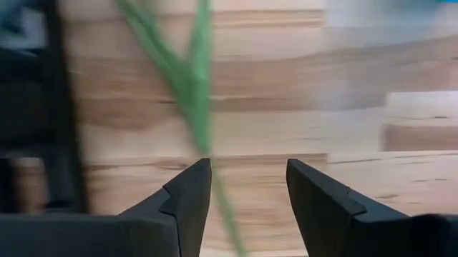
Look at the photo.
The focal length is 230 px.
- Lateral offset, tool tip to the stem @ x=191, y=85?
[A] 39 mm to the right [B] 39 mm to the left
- B
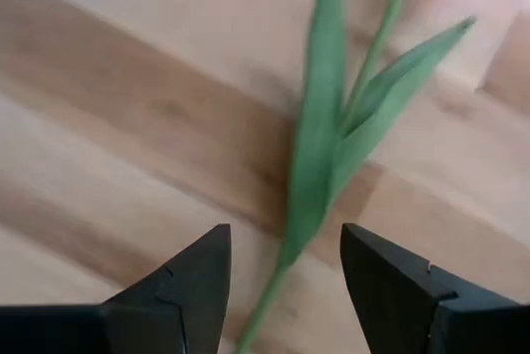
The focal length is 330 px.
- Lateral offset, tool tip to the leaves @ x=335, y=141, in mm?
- 16 mm to the right
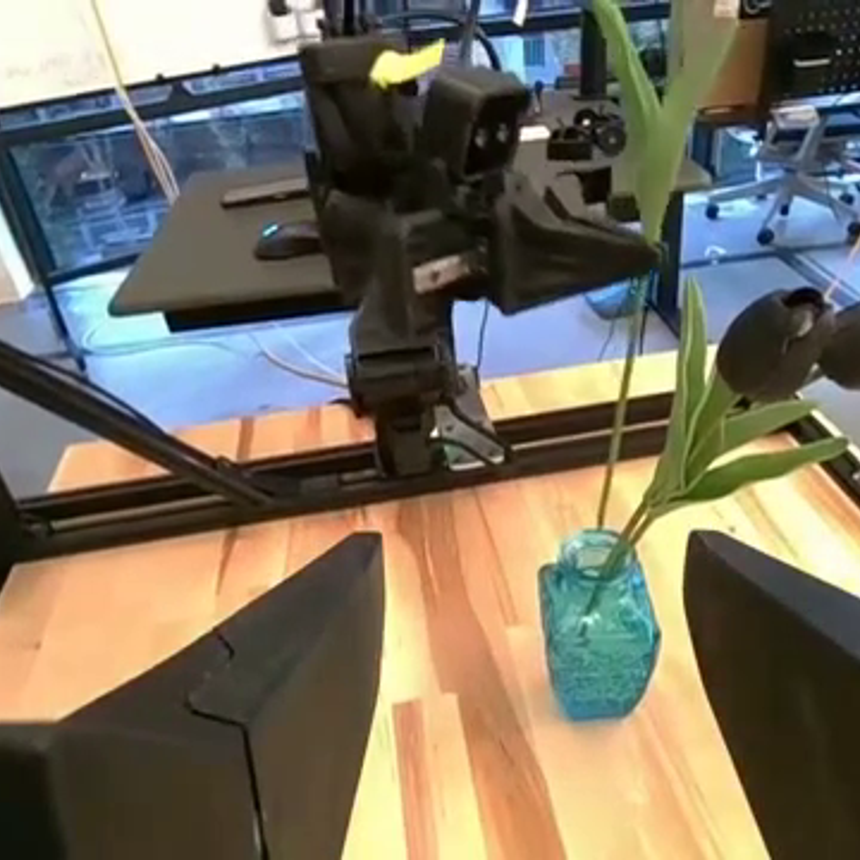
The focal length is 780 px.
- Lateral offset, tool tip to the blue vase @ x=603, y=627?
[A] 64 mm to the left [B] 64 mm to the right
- B
